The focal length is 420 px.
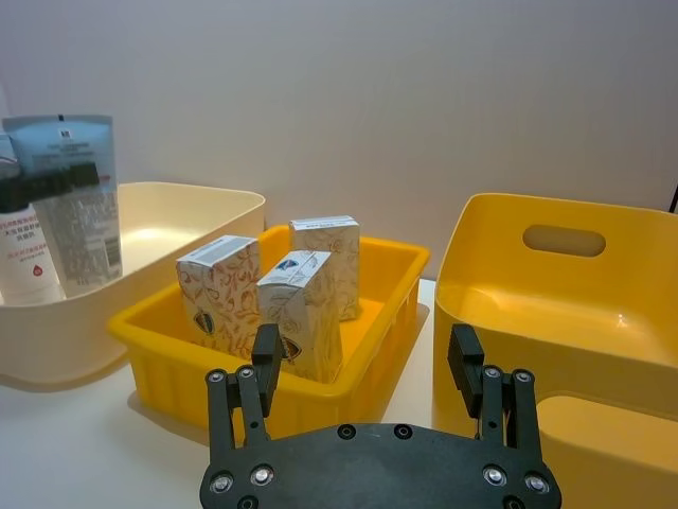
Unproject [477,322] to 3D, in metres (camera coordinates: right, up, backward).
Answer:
(0.142, -0.071, -0.432)

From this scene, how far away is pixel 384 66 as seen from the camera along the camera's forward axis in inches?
17.87

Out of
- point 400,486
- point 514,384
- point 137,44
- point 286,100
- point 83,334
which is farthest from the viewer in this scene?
point 137,44

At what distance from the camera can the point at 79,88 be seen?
63.8 centimetres

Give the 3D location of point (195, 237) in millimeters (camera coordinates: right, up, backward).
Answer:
(-217, 26, -620)

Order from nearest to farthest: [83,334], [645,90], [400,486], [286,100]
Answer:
[400,486] → [83,334] → [645,90] → [286,100]

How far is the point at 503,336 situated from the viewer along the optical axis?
0.643ft

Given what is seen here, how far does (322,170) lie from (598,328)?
35.7 cm

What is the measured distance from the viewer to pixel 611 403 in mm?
191

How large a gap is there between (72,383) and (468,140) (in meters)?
0.436

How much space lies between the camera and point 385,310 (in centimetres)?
30.6

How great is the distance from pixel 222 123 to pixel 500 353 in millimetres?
486

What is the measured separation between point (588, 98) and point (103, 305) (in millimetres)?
467

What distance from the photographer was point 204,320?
31.7 cm

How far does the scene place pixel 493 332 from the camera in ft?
0.647

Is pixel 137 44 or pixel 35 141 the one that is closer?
pixel 35 141

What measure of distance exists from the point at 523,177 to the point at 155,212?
1.696 ft

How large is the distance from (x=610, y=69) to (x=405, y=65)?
19.4 cm

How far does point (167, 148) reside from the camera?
614mm

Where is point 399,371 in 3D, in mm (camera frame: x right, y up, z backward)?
(50, -100, -356)

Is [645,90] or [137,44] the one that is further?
[137,44]

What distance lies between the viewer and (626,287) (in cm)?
42.8

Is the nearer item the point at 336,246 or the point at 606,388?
the point at 606,388
